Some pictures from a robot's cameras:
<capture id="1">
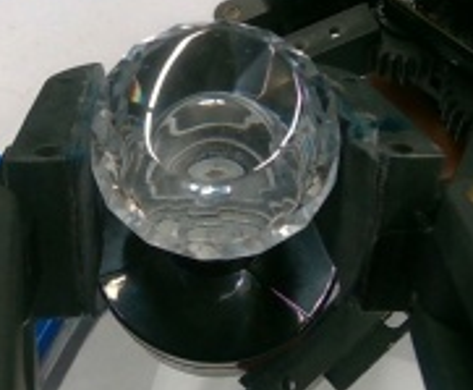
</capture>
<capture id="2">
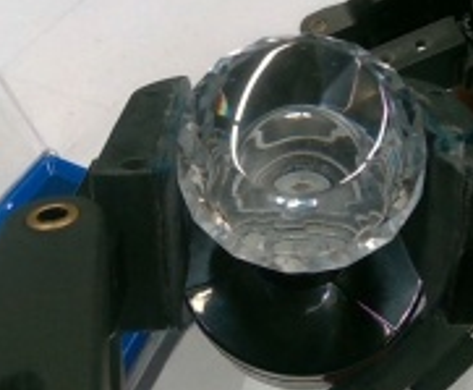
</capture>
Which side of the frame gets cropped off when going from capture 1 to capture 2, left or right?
right
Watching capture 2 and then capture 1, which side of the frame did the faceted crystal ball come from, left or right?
right
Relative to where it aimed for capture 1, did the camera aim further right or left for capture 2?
left
